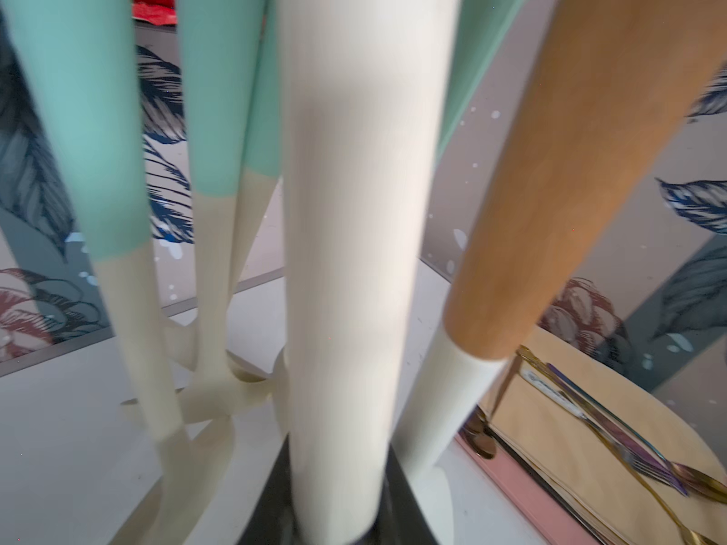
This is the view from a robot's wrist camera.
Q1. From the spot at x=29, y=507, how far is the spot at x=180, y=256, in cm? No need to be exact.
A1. about 28 centimetres

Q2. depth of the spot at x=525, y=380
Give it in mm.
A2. about 477 millimetres

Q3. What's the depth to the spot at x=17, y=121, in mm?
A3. about 246 millimetres

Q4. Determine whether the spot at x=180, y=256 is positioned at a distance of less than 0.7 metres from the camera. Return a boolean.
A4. true

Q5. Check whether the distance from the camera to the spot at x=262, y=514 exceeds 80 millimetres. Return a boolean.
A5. false

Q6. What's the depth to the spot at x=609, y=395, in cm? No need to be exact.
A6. about 49 centimetres

